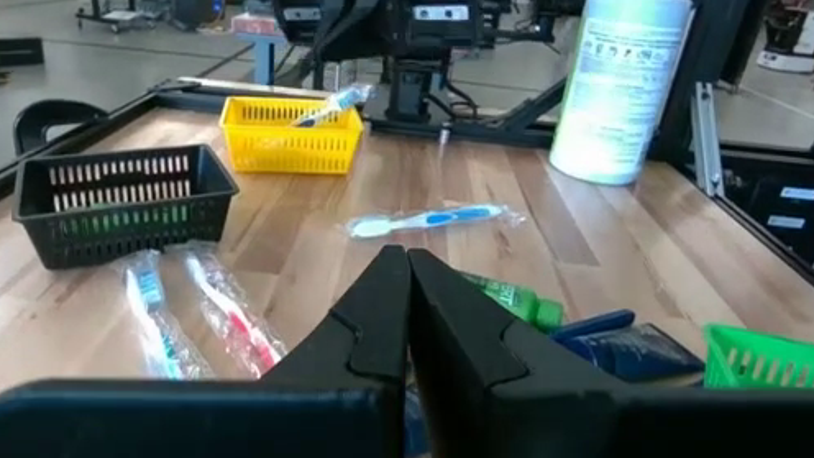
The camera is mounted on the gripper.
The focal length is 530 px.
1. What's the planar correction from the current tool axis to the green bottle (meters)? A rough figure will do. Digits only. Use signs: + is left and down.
-0.11, 0.15
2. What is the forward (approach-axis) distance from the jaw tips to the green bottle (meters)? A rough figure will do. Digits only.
0.21
